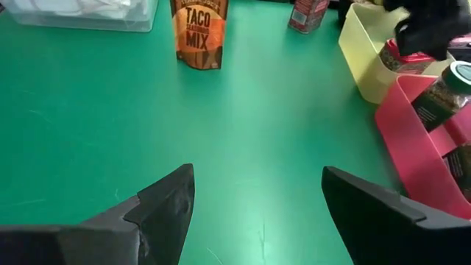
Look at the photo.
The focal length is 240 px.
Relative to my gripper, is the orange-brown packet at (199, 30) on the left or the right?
Left.
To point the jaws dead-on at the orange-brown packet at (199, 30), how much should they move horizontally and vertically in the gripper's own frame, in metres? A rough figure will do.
You'd move 0.06 metres to the left and 0.07 metres up.
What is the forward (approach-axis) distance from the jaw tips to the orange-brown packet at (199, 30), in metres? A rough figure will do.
0.26 metres more.
